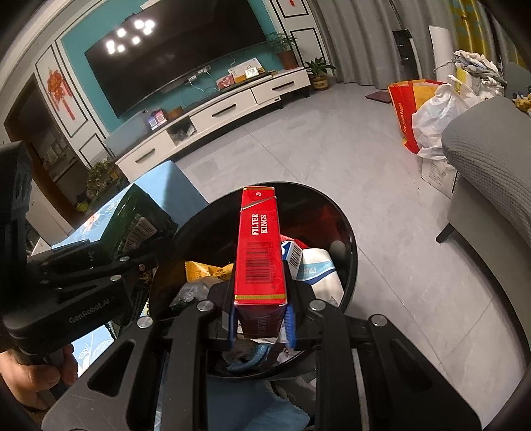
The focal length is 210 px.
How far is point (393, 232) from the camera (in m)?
0.577
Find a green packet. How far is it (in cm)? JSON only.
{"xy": [137, 219], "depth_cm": 12.9}
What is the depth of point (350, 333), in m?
0.065
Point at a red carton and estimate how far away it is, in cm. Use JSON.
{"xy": [261, 295], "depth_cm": 8.2}
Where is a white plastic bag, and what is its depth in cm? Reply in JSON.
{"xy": [426, 138], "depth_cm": 51.0}
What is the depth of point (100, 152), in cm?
162.3
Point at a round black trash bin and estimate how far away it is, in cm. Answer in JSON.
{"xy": [310, 217], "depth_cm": 24.4}
